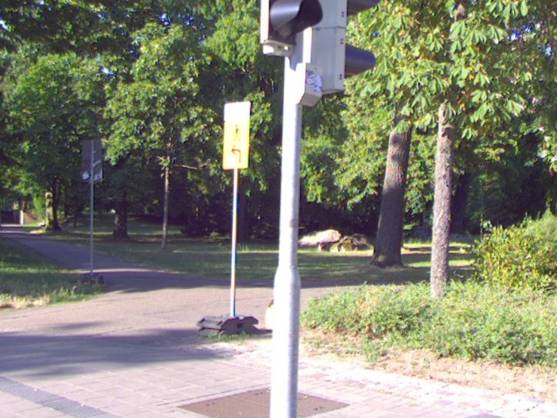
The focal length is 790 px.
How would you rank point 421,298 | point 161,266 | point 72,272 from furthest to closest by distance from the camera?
point 161,266
point 72,272
point 421,298

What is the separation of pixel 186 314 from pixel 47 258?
13.3 metres

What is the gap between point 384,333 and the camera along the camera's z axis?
30.9ft

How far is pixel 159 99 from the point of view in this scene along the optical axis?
101ft

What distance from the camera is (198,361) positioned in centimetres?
815

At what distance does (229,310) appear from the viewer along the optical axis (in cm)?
1228

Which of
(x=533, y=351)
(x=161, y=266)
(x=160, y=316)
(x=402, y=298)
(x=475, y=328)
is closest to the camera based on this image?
(x=533, y=351)

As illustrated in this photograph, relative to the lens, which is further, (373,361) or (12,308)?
(12,308)

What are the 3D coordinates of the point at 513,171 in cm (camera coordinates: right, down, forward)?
(1931, -296, 6700)

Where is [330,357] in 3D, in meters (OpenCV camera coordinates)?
(0.56, 1.55, 8.63)

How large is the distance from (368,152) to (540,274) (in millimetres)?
21071

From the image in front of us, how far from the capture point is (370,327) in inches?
374

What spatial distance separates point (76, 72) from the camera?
37619mm

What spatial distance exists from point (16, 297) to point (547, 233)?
31.0 ft

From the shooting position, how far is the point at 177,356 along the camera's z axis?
27.5 feet

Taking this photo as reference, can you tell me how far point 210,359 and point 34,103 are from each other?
36686 mm

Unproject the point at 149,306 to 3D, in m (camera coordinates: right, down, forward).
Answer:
(-2.02, 1.46, 12.19)

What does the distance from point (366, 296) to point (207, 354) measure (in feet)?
8.20

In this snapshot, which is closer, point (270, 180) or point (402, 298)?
point (402, 298)

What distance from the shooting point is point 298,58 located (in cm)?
474

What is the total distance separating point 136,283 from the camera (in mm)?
15916

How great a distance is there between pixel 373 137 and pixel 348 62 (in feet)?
93.7
